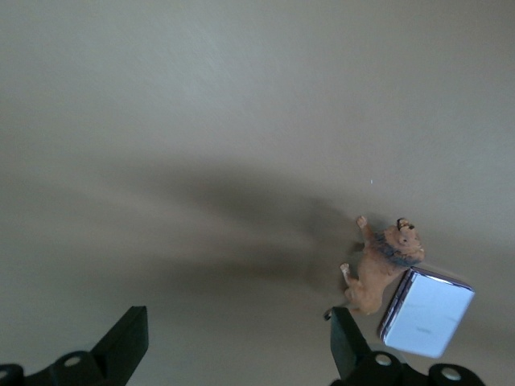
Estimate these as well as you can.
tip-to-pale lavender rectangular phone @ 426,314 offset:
Right by 180 mm; down by 72 mm; forward by 146 mm
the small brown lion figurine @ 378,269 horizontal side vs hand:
Right
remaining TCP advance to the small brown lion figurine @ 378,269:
93 mm
